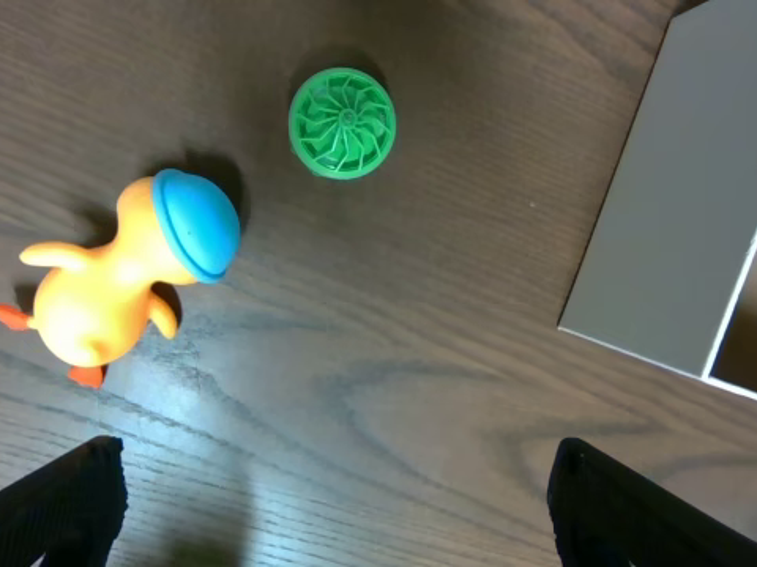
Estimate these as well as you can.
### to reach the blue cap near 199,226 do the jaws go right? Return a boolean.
false

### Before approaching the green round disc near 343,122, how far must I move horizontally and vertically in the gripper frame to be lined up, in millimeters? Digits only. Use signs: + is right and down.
[7, -35]

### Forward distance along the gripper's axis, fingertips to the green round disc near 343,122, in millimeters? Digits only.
177

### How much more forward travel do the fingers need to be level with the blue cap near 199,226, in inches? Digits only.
5.3

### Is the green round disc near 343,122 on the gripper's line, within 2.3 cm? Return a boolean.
false

